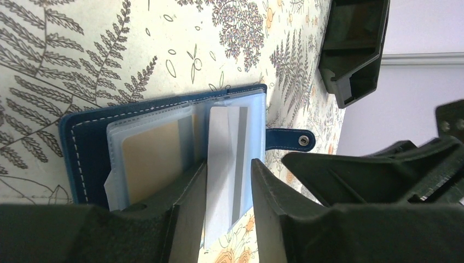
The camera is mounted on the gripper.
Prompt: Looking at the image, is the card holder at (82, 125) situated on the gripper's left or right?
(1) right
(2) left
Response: 2

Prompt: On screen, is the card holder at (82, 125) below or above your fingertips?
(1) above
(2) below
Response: 1

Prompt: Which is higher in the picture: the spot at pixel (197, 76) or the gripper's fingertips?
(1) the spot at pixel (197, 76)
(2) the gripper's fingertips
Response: 1

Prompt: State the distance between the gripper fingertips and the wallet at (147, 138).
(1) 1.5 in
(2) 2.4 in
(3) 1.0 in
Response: 2

